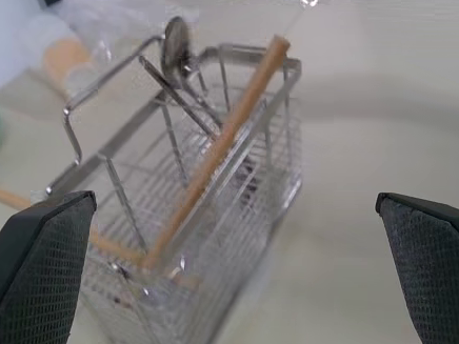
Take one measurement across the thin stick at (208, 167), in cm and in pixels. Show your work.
Physical size ≈ 12.3 cm
Opposite edges: (150, 267), (284, 39)
Size in the image = sqrt((284 - 150)^2 + (267 - 39)^2) = 264 px
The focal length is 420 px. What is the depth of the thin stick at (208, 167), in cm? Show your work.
Depth = focal length * physical size / size in the image = 420 * 12.3 / 264 = 19.6 cm
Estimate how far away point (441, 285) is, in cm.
7.7
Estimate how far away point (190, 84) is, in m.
0.32
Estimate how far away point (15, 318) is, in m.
0.06
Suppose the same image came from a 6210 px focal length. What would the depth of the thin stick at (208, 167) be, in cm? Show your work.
Depth = focal length * physical size / size in the image = 6210 * 12.3 / 264 = 289.3 cm
